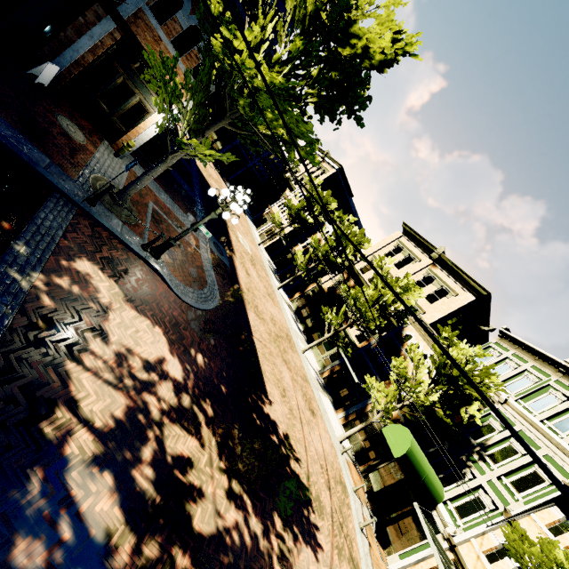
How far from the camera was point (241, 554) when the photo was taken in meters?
6.30

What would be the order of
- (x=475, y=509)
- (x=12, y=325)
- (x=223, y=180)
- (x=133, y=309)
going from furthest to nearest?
(x=223, y=180) > (x=475, y=509) > (x=133, y=309) > (x=12, y=325)

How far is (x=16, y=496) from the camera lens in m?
3.56

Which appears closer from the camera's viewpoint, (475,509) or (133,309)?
(133,309)

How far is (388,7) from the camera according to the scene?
7516 mm

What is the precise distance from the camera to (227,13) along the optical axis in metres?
7.65

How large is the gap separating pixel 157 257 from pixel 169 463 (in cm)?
633

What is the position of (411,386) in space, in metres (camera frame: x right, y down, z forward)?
(7.04, 5.66, 15.81)

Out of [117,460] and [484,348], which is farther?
[484,348]

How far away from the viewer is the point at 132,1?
29.8 feet

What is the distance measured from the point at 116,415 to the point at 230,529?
3.77 metres

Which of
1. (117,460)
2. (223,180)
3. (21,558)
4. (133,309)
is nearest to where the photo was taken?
(21,558)

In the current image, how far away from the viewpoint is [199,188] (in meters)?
21.9

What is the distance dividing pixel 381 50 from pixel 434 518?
19.9 metres

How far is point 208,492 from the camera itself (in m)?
6.42

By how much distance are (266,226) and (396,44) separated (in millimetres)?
32263

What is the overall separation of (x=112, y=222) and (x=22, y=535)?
7.42 m

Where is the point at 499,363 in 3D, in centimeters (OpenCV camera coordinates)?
(1533, 562, 2031)

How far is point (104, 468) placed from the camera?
4.69 meters

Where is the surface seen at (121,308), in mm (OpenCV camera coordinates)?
(-4088, 590, 7129)

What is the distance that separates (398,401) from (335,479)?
8720 mm

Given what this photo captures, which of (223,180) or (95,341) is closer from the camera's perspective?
(95,341)

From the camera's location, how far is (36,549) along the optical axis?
3.47 m
